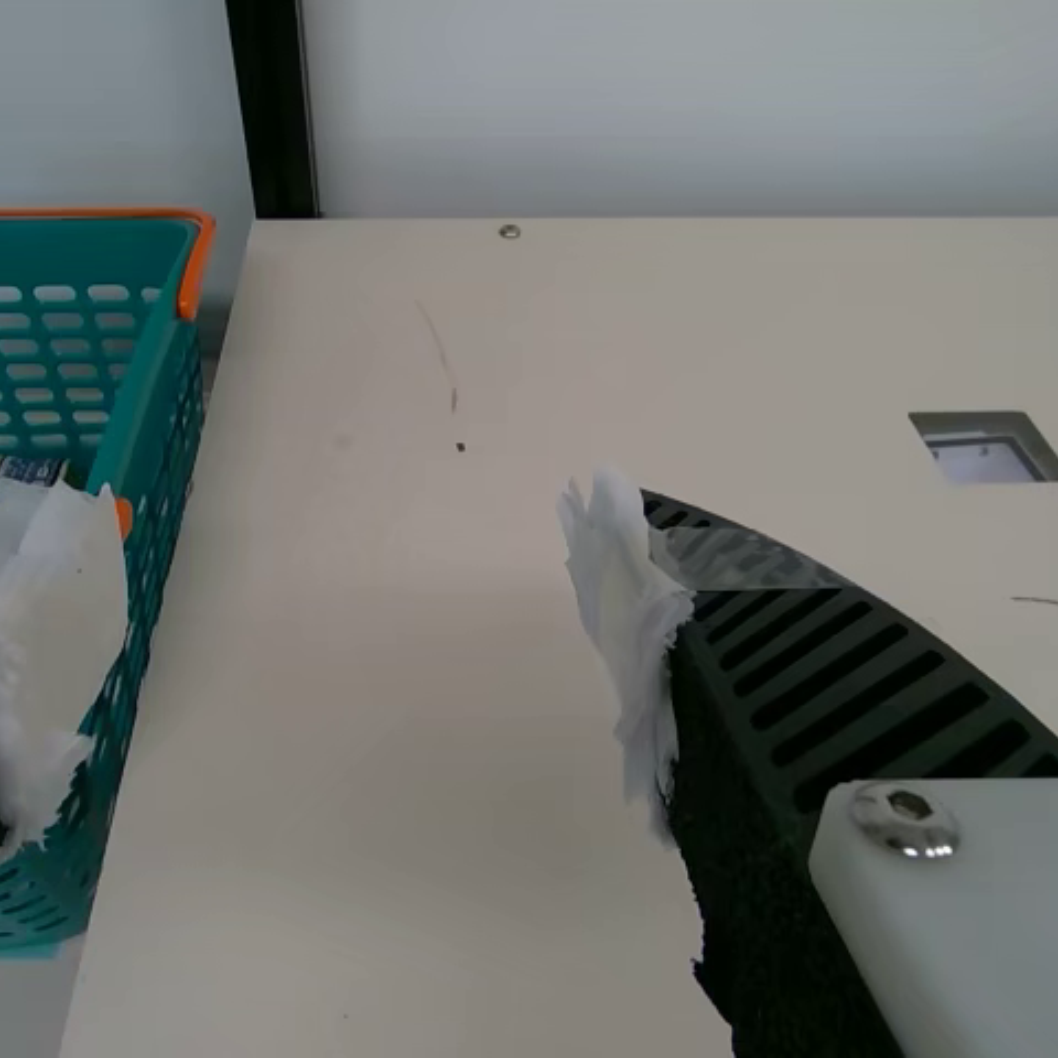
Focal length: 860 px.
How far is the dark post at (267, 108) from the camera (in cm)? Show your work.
Physical span ≈ 4.2 cm
Edges: (242, 111), (308, 105)
Span in the image = √((308 - 242)² + (111 - 105)²) = 66 px
Depth = focal length · physical span / span in the image = 860 · 4.2 / 66 = 54.7 cm
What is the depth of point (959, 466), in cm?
42.0
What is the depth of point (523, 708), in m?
0.332
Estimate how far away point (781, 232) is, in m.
0.564
